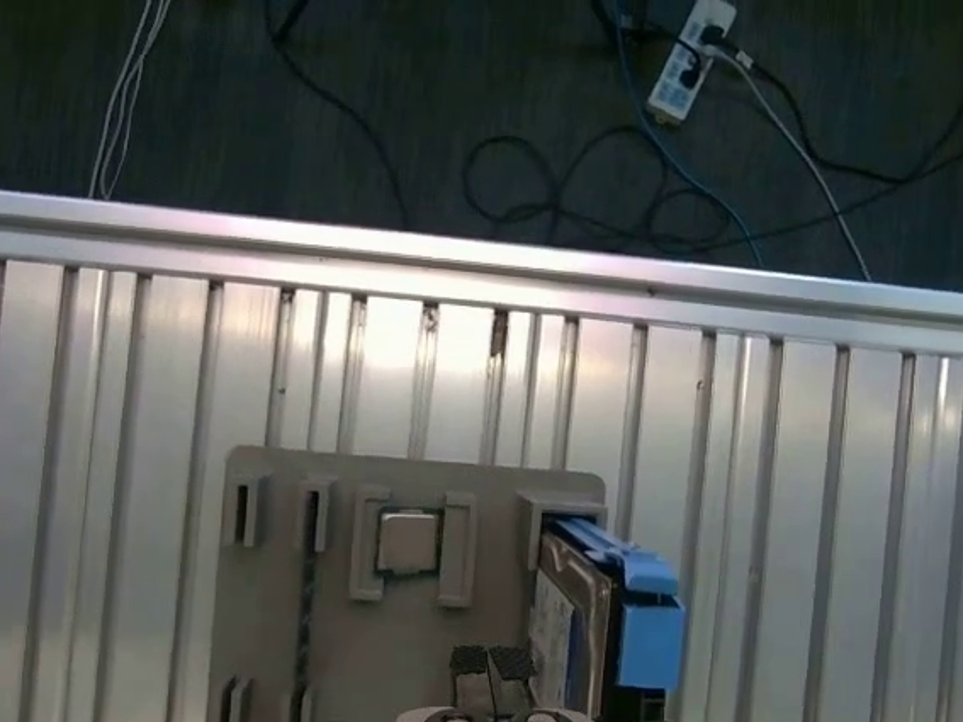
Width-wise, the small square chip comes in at 3.3 cm.
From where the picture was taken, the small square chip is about 35.7 cm away.
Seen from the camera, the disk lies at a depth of 25.0 cm.
